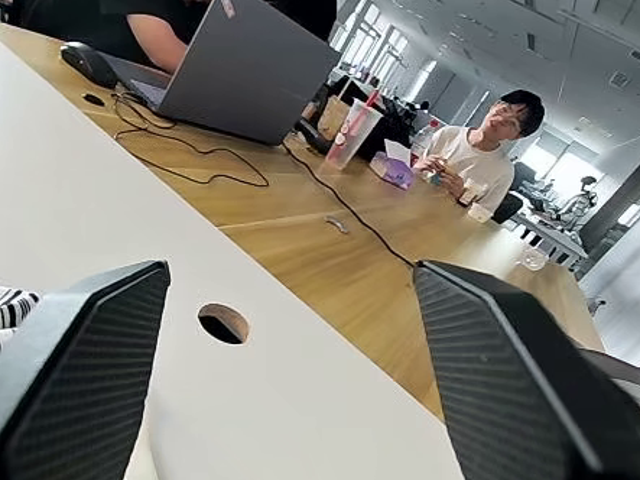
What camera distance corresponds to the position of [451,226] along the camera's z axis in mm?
1198

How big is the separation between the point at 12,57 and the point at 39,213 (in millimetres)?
384

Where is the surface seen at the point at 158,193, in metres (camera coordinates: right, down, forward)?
(-0.186, -0.054, 0.495)

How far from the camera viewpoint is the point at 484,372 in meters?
0.07

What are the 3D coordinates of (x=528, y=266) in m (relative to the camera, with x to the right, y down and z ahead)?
(0.593, 0.077, 1.288)

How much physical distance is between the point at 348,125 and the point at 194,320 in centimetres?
81.1

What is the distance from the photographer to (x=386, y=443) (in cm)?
35.4

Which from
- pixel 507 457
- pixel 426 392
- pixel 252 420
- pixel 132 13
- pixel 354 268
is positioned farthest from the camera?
pixel 132 13

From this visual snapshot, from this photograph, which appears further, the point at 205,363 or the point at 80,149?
the point at 80,149

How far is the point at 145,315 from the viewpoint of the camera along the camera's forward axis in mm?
91

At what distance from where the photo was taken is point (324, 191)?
0.86 m

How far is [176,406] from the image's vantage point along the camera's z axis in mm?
277

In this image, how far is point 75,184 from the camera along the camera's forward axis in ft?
1.38

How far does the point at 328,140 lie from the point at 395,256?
49.0cm

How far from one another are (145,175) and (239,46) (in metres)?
0.31

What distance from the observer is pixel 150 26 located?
88.3 centimetres

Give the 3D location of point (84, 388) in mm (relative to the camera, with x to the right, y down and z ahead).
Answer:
(-37, 23, 67)

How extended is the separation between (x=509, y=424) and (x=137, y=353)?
0.07m

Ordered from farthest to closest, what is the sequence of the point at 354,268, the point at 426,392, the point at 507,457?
the point at 354,268
the point at 426,392
the point at 507,457

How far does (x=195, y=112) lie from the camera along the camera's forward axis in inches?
29.50

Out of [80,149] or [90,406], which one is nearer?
[90,406]

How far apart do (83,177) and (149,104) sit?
0.32 m

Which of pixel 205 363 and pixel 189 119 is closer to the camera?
pixel 205 363
